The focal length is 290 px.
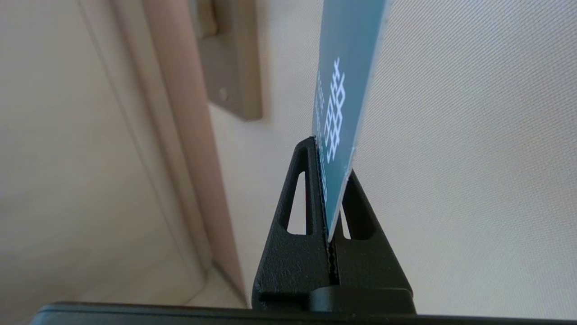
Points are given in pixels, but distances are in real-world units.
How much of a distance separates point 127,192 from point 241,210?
370mm

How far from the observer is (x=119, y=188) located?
646 mm

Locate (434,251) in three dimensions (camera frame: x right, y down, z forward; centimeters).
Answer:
(10.6, 6.4, 21.1)

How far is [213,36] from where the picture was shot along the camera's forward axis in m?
0.251

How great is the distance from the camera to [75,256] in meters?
0.635

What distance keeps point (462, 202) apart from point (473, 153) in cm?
3.5

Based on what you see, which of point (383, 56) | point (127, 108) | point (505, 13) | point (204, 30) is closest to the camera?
point (505, 13)

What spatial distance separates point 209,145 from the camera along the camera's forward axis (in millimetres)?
601

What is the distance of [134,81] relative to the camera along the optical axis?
0.581 metres

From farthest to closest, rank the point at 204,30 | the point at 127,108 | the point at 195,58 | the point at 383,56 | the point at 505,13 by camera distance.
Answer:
the point at 127,108 → the point at 195,58 → the point at 204,30 → the point at 383,56 → the point at 505,13

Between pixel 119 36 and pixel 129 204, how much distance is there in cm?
36.5

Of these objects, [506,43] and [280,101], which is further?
[280,101]

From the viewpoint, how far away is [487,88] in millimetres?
139

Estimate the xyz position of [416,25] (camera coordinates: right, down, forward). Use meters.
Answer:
(0.065, -0.071, 0.148)

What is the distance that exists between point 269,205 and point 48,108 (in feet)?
1.429

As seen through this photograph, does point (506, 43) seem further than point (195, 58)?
No

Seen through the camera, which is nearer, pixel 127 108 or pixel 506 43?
pixel 506 43

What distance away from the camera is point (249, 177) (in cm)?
37.3

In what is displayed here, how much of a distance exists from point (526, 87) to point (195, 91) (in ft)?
1.639

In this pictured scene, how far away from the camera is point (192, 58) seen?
0.486 metres

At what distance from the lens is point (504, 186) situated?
0.507 ft

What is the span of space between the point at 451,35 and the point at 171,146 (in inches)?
27.44

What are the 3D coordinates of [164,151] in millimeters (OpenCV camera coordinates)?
(-304, -29, 707)
